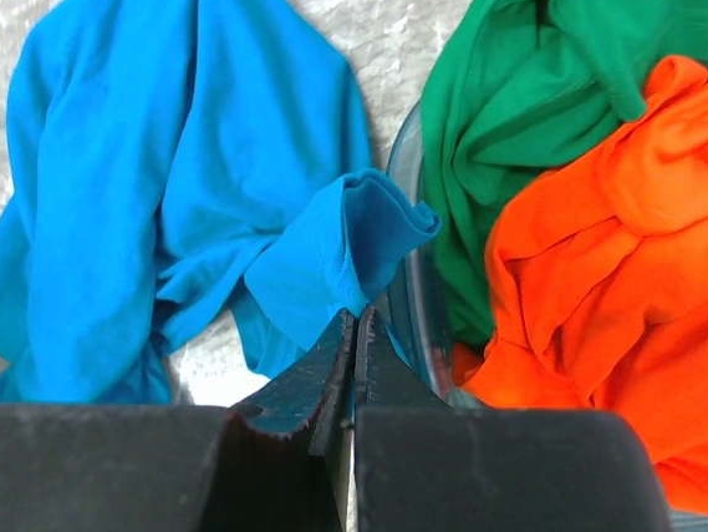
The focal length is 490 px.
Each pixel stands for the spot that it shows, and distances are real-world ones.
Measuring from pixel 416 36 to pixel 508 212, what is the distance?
0.475 feet

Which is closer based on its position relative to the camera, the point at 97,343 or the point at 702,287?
the point at 702,287

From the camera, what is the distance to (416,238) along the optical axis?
0.162 meters

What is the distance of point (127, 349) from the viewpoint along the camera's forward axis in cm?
29.6

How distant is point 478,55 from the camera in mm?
213

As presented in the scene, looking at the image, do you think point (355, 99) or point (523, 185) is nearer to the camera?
point (523, 185)

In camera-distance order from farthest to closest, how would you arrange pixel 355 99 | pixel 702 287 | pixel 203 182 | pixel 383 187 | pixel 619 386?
pixel 355 99
pixel 203 182
pixel 619 386
pixel 702 287
pixel 383 187

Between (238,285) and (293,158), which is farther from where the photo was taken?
(238,285)

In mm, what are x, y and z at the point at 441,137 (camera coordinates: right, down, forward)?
(43, -62, 236)

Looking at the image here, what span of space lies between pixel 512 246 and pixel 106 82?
0.257 meters

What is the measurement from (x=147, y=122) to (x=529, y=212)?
0.218 m

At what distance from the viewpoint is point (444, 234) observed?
26.8 cm

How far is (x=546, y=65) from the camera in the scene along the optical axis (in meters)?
0.211

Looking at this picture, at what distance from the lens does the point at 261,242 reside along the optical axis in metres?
0.280

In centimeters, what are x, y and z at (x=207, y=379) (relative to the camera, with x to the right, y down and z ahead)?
(-9.9, 7.6, 33.5)

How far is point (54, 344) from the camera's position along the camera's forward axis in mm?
288

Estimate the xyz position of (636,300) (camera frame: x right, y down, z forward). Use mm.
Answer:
(136, 17, 228)

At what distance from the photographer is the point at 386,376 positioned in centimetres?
9.2

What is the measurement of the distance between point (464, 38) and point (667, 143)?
10.4 cm

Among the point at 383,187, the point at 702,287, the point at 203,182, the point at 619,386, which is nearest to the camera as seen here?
the point at 383,187

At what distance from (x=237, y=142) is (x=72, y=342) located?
0.147 m

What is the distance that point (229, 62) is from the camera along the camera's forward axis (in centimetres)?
28.0

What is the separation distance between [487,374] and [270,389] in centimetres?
20.8
